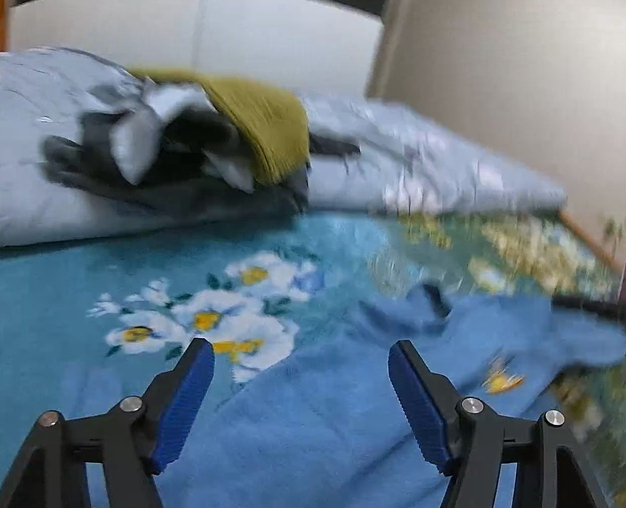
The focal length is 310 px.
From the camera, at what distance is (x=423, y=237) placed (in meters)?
0.464

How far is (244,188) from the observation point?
13.04 inches

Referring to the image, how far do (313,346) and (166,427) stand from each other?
0.678ft

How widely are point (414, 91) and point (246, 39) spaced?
6.732 feet

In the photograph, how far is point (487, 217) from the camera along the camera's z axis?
597mm

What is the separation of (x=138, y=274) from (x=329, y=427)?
0.235 meters

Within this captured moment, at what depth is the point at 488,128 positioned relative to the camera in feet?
6.795

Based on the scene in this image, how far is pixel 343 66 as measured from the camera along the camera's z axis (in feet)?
5.214

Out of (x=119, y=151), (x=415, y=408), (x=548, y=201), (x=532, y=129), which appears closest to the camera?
(x=415, y=408)

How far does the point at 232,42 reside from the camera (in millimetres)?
1275

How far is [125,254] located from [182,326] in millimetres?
121

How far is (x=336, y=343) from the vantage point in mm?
270

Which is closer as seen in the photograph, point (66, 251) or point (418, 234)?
point (66, 251)

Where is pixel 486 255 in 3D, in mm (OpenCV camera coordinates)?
(296, 1, 466)

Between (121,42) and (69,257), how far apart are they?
1.436 meters

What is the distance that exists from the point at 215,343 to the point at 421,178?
446 millimetres

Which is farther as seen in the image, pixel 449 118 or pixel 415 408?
pixel 449 118

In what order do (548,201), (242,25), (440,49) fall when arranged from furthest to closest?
(440,49)
(242,25)
(548,201)

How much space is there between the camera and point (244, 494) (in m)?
0.149

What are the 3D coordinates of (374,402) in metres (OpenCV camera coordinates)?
(0.051, 0.118, 0.222)

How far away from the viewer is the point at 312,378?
0.236 m

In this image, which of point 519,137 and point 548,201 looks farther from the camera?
point 519,137

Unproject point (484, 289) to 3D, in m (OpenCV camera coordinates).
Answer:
(0.243, 0.049, 0.385)
